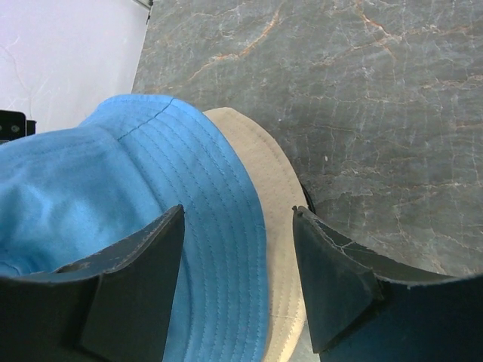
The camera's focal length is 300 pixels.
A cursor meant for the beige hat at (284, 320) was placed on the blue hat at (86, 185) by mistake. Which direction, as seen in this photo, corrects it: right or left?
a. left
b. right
b.
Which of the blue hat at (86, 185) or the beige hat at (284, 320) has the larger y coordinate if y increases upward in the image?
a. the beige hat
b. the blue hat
b.
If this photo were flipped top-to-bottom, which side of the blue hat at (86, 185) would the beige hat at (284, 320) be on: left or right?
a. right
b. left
a.
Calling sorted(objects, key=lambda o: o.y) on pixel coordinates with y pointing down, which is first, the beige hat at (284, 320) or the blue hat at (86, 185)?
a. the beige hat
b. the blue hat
b.
